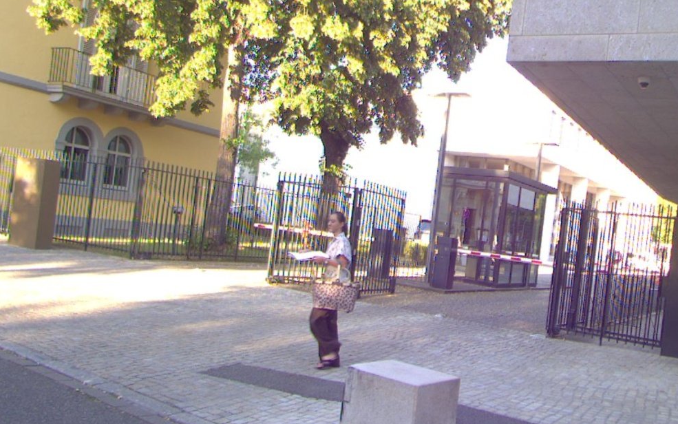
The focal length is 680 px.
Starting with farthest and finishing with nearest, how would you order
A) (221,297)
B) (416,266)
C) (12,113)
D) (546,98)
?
1. (416,266)
2. (12,113)
3. (221,297)
4. (546,98)

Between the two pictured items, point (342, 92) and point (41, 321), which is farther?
point (342, 92)

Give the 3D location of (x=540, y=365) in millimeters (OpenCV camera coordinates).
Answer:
(2392, 1758, 7747)

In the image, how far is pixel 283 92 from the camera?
20016 millimetres

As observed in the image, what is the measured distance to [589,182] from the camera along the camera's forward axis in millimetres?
64323

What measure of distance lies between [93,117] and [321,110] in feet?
22.6

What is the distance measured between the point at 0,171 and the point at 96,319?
42.2 ft

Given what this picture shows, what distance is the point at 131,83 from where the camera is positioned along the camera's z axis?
920 inches

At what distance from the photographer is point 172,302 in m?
10.9

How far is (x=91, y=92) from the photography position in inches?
876

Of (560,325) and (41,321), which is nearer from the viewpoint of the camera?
(41,321)

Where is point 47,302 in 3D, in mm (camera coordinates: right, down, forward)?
(-3890, 1209, 10130)

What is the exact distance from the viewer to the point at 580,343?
987 centimetres

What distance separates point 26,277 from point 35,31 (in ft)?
35.4

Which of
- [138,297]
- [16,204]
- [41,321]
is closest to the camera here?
[41,321]

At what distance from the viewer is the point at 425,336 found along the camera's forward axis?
9.38 meters

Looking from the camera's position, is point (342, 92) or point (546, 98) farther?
point (342, 92)

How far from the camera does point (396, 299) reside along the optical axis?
13525 millimetres

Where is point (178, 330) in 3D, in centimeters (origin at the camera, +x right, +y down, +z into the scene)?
(-189, 140, 870)

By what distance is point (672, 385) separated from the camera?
7078mm

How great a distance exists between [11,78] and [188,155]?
6.50m

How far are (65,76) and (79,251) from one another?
654 cm

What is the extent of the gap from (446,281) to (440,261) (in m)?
0.47
